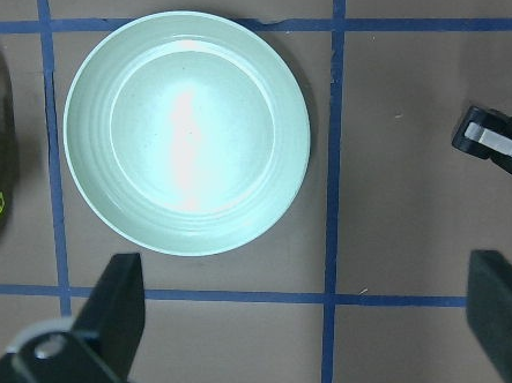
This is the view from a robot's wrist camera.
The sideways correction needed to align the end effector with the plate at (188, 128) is 81 mm left.
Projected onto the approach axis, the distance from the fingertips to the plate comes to 284 mm.
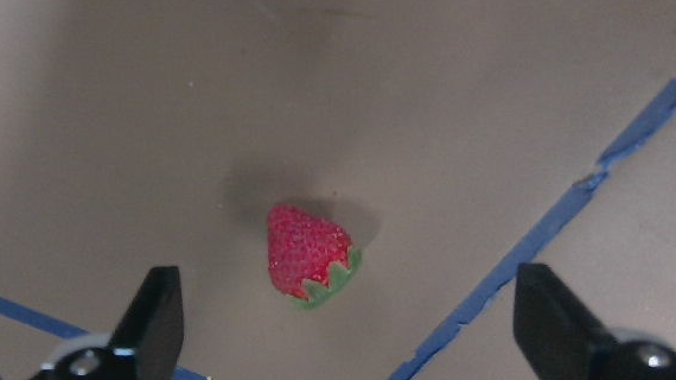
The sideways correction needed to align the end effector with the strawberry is 9 mm left.
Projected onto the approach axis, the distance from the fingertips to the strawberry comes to 23 mm.
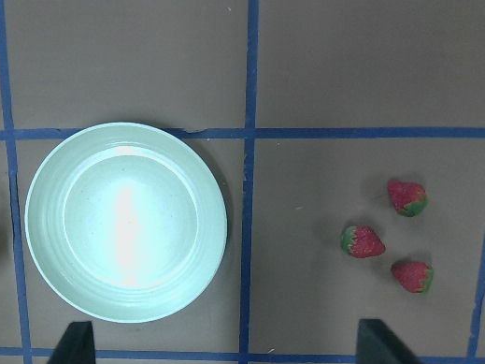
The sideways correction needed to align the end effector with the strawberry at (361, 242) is 139 mm right.
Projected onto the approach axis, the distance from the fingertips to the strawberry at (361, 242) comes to 251 mm.
